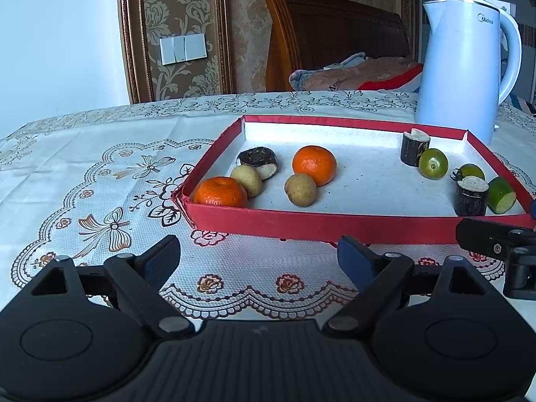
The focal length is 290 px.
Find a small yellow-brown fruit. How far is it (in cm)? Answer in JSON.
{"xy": [301, 190], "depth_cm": 24.1}
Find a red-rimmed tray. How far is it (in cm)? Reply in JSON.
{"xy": [377, 199], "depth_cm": 25.6}
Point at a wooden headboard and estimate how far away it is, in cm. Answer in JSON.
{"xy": [316, 30], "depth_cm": 127.3}
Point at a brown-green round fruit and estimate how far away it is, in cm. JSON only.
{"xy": [432, 161], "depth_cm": 26.3}
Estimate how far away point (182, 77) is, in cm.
93.8
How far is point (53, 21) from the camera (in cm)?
61.7
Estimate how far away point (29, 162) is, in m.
0.368
